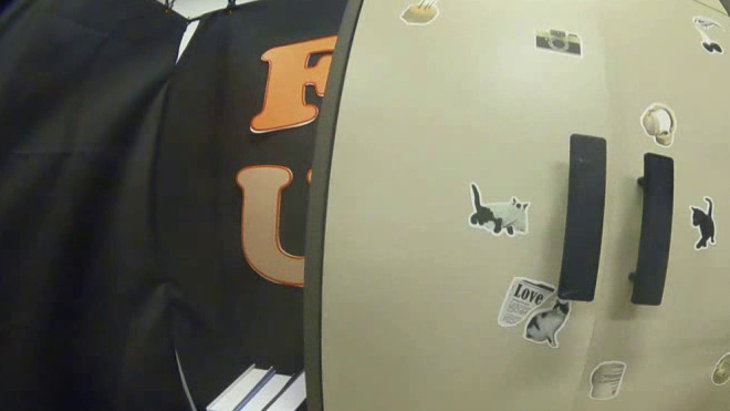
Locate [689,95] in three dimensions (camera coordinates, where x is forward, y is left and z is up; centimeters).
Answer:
(24.1, -32.7, 15.9)

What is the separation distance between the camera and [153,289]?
799 millimetres

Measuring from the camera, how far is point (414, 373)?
289mm

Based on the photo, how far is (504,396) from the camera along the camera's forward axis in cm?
26.3

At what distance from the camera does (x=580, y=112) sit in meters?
0.273

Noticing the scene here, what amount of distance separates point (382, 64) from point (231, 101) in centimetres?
72.6

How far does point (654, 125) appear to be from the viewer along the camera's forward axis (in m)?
0.251

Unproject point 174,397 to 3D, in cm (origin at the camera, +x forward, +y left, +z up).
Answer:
(76.7, 58.2, -57.0)

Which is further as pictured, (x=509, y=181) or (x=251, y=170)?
(x=251, y=170)

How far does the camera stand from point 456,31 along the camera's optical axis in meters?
0.312

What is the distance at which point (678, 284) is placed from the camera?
23.0cm

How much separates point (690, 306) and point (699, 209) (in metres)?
0.111

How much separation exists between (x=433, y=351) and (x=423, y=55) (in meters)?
0.318

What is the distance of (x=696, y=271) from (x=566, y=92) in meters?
0.237

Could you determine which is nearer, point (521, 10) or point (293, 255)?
point (521, 10)

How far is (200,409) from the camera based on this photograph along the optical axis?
32.29 inches

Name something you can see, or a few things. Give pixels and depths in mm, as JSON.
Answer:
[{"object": "pale cabinet", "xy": [438, 225], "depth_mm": 297}]
